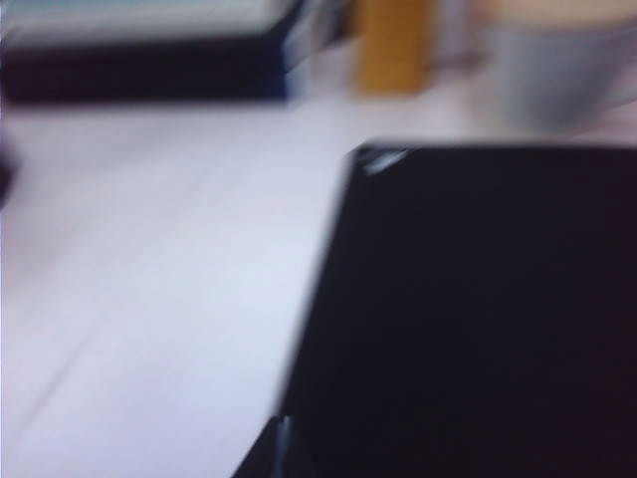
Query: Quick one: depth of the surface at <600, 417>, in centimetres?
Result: The surface at <600, 417> sits about 17.0 centimetres away.
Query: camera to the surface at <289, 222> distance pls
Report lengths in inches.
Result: The camera is 10.8 inches from the surface at <289, 222>.
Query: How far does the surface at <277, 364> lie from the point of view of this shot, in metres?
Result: About 0.207 metres.
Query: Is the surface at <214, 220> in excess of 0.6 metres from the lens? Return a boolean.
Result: False
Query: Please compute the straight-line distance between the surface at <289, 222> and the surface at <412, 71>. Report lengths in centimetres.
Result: Around 16.3 centimetres, point to point.
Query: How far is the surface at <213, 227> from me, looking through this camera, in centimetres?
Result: Around 27.9 centimetres.
